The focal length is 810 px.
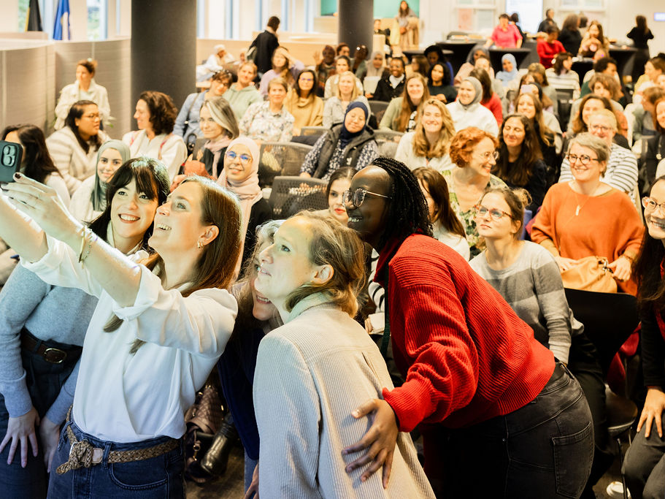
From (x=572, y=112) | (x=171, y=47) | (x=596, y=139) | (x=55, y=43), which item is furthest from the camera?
(x=55, y=43)

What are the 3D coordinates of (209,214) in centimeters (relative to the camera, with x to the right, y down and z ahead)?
(-31, -9, 204)

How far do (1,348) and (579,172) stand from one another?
281 cm

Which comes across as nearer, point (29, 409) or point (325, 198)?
point (29, 409)

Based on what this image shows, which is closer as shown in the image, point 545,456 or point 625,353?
point 545,456

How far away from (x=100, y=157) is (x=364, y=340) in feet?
9.23

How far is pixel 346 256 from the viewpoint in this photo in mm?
1769

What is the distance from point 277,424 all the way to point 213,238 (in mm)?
683

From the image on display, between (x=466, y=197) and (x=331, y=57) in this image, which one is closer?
(x=466, y=197)

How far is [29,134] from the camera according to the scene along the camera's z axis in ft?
13.6

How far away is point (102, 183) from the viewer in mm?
4105

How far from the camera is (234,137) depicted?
5.76 metres

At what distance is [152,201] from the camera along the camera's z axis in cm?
247

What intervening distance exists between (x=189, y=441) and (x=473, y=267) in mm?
1443

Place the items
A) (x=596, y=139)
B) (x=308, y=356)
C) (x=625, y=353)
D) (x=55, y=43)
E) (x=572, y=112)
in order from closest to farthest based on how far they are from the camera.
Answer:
(x=308, y=356), (x=625, y=353), (x=596, y=139), (x=572, y=112), (x=55, y=43)

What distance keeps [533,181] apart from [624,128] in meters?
1.39

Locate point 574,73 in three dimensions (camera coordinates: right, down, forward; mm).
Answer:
(3231, -2346, 10828)

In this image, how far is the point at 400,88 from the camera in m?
10.2

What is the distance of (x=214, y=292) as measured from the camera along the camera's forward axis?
1954mm

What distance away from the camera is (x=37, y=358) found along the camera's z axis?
93.3 inches

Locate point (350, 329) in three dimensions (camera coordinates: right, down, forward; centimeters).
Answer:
(4, 16, 165)

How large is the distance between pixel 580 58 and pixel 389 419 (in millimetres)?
12992

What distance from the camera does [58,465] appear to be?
2.02 metres
